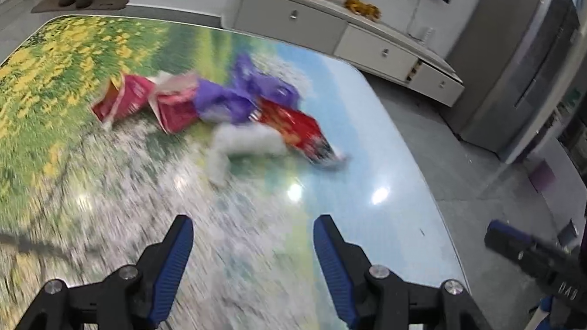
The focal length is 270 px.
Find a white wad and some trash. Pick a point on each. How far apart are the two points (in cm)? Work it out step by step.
White wad: pixel (245, 142), depth ~ 21.9 cm
Trash: pixel (223, 113), depth ~ 22.3 cm
Offset across the image ~ 3.0 cm
Depth offset = 22.3 - 21.9 = 0.4 cm
Total distance = sqrt(offset across the image**2 + depth offset**2) = sqrt(3.0**2 + 0.4**2) = 3.0 cm
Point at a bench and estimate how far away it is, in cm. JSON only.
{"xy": [39, 135], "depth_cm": 18.4}
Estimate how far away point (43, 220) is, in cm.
14.1
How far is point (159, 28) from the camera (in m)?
0.37
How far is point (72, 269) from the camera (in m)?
0.13
